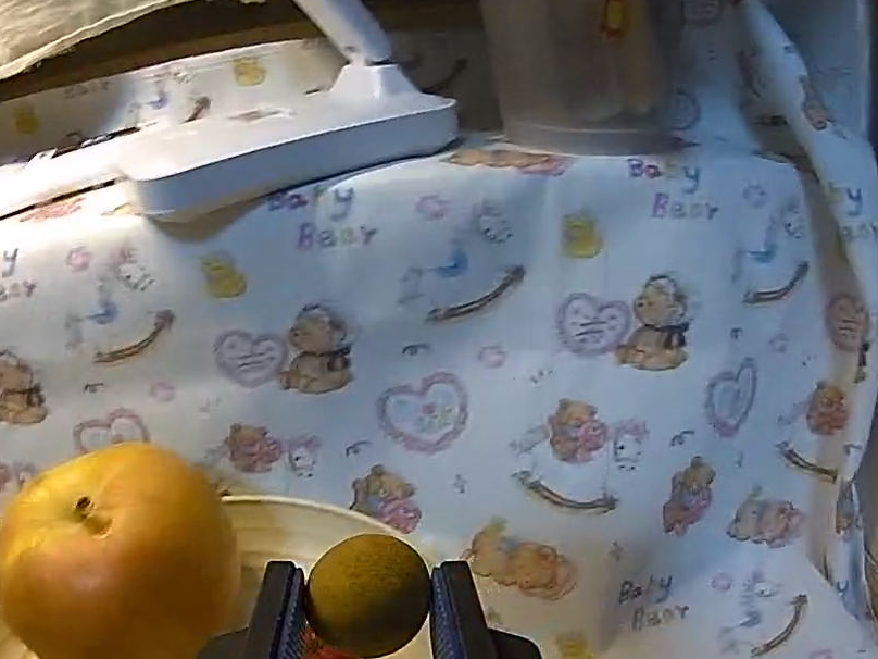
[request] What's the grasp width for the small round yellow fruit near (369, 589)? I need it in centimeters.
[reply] 2.2 centimetres or so.
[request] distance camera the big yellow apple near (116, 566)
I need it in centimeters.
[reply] 17.7 centimetres.
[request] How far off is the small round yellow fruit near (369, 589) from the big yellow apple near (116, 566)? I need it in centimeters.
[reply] My estimate is 9.6 centimetres.
